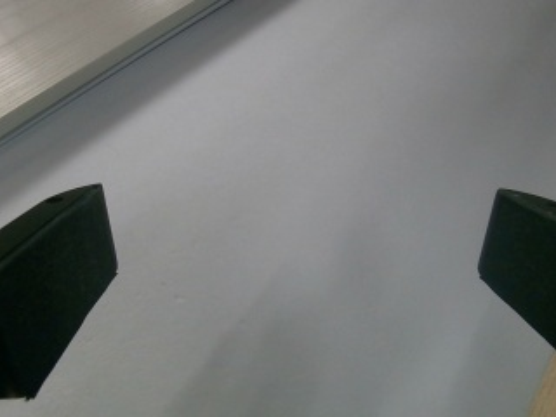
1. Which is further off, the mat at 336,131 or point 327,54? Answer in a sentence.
Of the mat at 336,131 and point 327,54, the more remote from the camera is point 327,54.
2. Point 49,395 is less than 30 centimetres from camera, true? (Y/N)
Y
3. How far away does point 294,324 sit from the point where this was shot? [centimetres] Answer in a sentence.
The estimated depth of point 294,324 from the camera is 14.4 centimetres.
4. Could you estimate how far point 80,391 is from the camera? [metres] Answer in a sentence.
The distance between the lens and point 80,391 is 0.132 metres.
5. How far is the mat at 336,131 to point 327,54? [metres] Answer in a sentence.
The mat at 336,131 and point 327,54 sit about 0.072 metres from each other.
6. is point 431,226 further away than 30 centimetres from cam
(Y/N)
N
